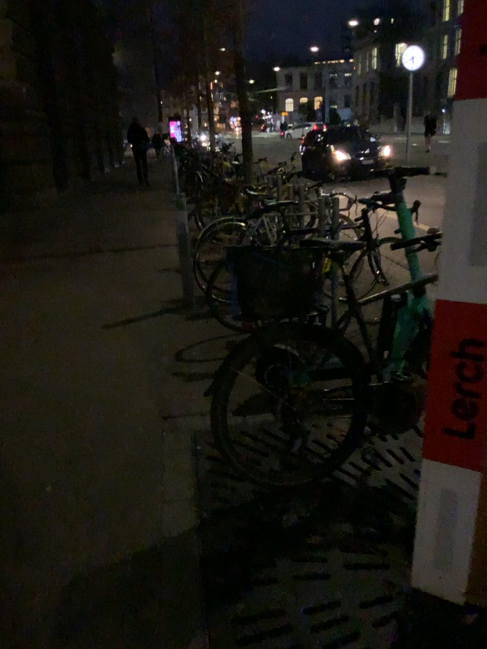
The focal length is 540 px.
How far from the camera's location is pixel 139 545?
6.45 feet

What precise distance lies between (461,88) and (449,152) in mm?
146

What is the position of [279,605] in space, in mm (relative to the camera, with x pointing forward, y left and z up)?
(1717, -117, -923)

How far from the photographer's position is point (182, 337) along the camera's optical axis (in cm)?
392

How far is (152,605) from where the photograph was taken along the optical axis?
5.61 feet

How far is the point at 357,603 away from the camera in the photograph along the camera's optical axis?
1715 mm

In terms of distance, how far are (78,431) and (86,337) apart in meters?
1.35

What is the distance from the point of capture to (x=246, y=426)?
261 centimetres

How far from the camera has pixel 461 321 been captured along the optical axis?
1443mm

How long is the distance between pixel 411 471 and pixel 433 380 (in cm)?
98

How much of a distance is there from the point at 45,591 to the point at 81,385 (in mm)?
1553

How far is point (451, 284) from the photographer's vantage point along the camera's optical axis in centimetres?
143

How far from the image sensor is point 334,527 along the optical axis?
205 cm

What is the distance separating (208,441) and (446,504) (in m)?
1.26

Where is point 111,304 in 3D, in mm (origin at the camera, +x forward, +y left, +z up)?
(4621, 1126, 113)

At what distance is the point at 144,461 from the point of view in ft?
8.11

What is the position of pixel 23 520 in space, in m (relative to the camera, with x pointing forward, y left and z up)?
(2.09, 0.85, -0.79)

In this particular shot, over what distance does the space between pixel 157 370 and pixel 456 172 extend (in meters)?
2.40
